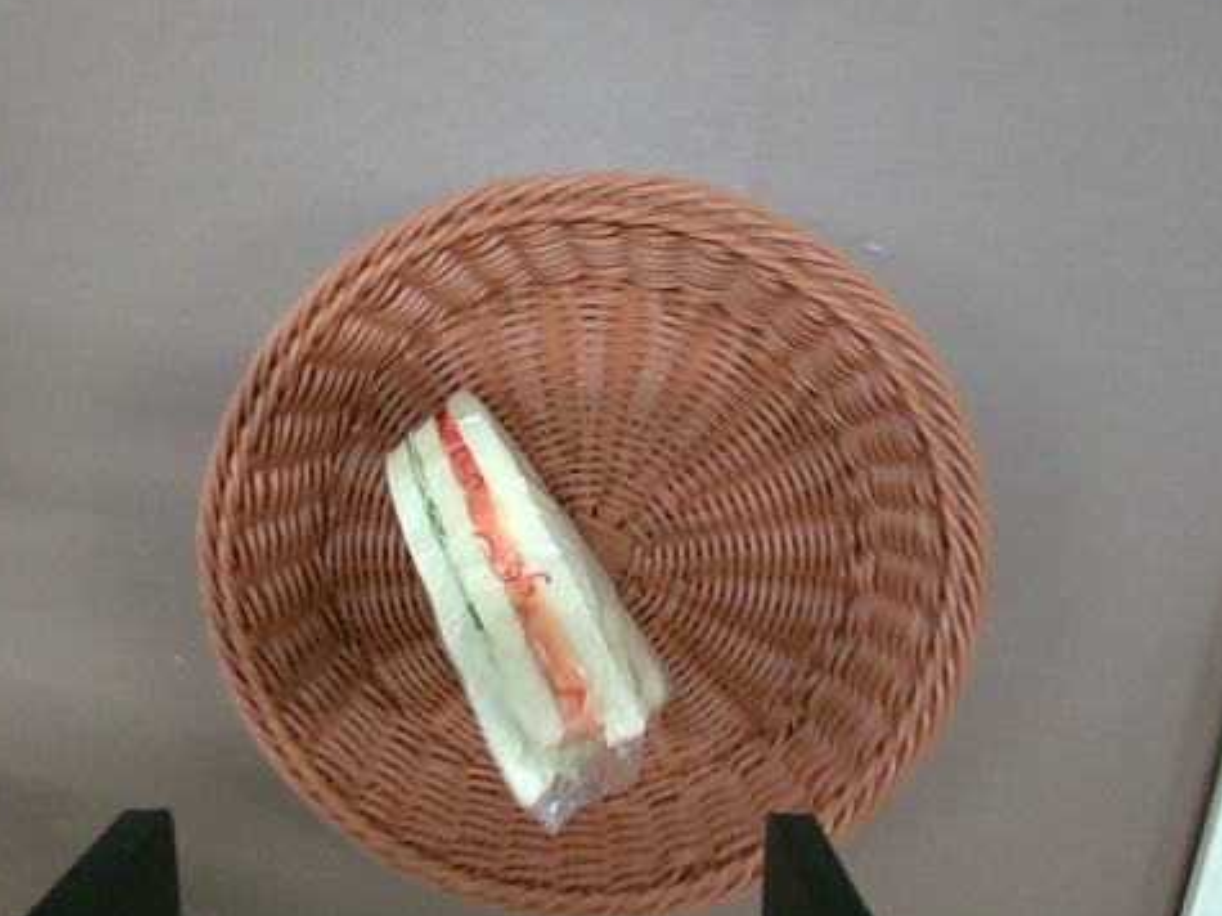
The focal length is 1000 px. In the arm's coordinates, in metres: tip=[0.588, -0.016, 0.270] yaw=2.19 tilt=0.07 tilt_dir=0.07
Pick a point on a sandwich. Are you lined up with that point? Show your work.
Sandwich: at (520, 611)
Where the gripper would land: (533, 540)
Gap right in the picture ≈ -0.004 m
Gap up in the picture ≈ -0.022 m
Picture right, in the arm's axes = (cos(yaw), sin(yaw)) = (cos(2.19), sin(2.19)) = (-0.580, 0.814)
Picture up, in the arm's axes = (-sin(yaw), cos(yaw)) = (-0.814, -0.580)
Move = gap right × picture right + gap up × picture up = -0.004 × (-0.580, 0.814) + (-0.022) × (-0.814, -0.580) = (0.020, 0.010) m
Target = tip + move = (0.588, -0.016) + (0.020, 0.010) = (0.608, -0.006) m
Distance to move = √(0.020² + 0.010²) = 0.022 m
Lined up (within 0.02 m)? 0.022 ≥ 0.02, so no
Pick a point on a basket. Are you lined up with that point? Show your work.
Basket: at (829, 392)
Where the gripper would land: (533, 540)
Gap right in the picture ≈ 0.112 m
Gap up in the picture ≈ 0.043 m
Picture right, in the arm's axes = (cos(yaw), sin(yaw)) = (cos(2.19), sin(2.19)) = (-0.580, 0.814)
Picture up, in the arm's axes = (-sin(yaw), cos(yaw)) = (-0.814, -0.580)
Move = gap right × picture right + gap up × picture up = 0.112 × (-0.580, 0.814) + 0.043 × (-0.814, -0.580) = (-0.100, 0.066) m
Target = tip + move = (0.588, -0.016) + (-0.100, 0.066) = (0.488, 0.050) m
Distance to move = √((-0.100)² + 0.066²) = 0.120 m
Lined up (within 0.02 m)? 0.120 ≥ 0.02, so no
